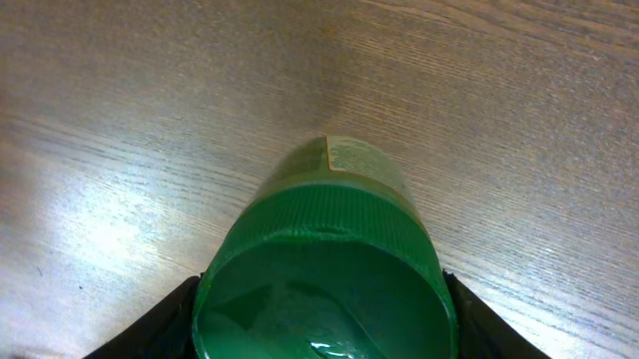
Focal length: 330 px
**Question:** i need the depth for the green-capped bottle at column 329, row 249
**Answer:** Around 0.071 m.

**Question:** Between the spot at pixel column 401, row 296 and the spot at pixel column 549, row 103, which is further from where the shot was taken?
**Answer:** The spot at pixel column 549, row 103.

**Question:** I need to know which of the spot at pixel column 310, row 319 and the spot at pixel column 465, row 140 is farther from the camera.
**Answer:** The spot at pixel column 465, row 140.

